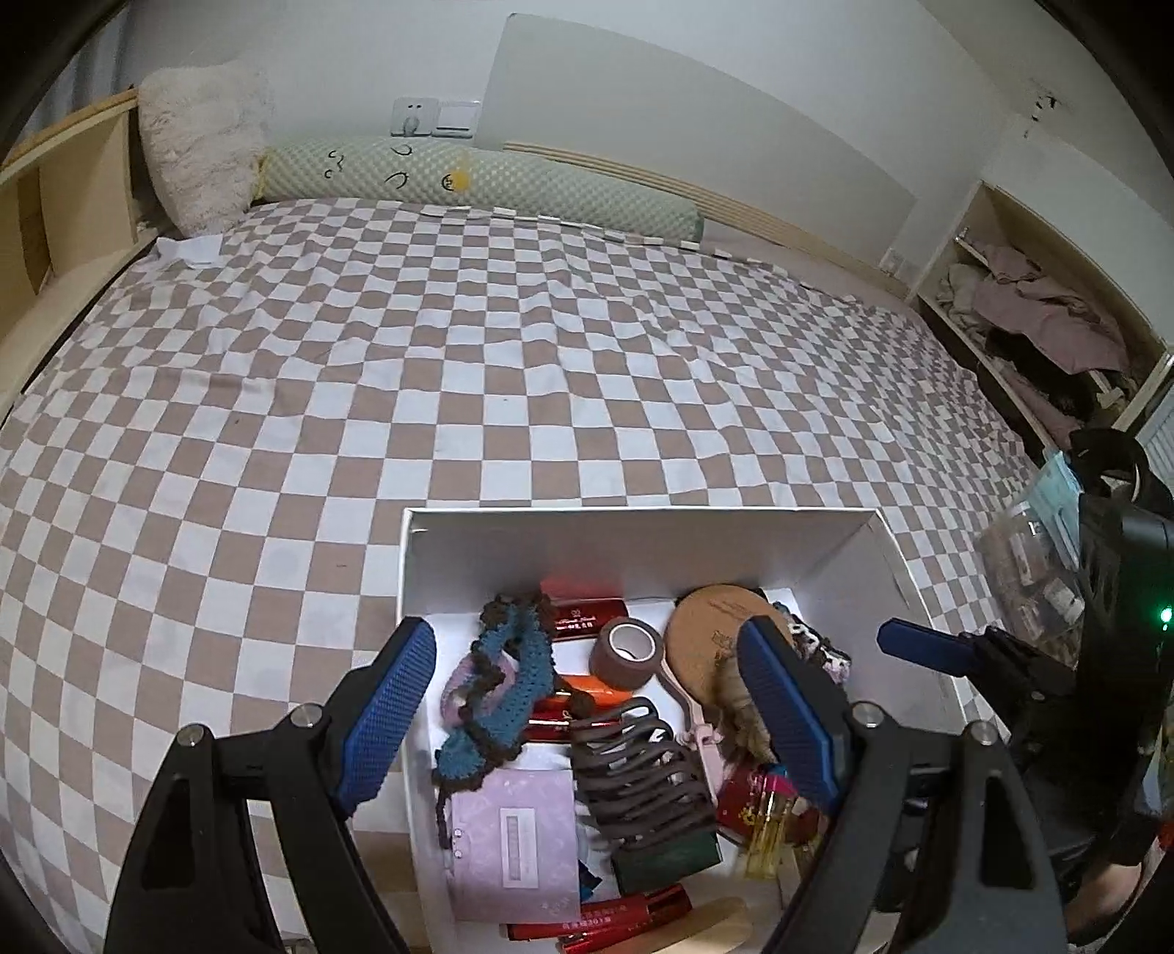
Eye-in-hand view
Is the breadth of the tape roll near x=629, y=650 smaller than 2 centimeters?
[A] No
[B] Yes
[A]
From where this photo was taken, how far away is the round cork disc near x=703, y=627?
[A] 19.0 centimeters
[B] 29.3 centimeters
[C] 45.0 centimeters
[B]
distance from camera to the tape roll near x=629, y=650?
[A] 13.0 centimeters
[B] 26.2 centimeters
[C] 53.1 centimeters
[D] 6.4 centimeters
[B]
